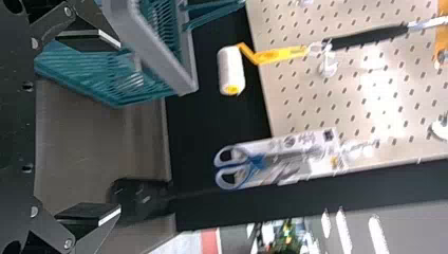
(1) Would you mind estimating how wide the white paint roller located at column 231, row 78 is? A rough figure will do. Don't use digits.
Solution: Forty-one millimetres.
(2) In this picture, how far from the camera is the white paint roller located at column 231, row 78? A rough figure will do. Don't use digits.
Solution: Three hundred ninety-one millimetres.
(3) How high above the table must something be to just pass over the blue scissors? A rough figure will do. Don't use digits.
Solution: Three hundred six millimetres.
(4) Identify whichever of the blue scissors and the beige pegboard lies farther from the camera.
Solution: The beige pegboard.
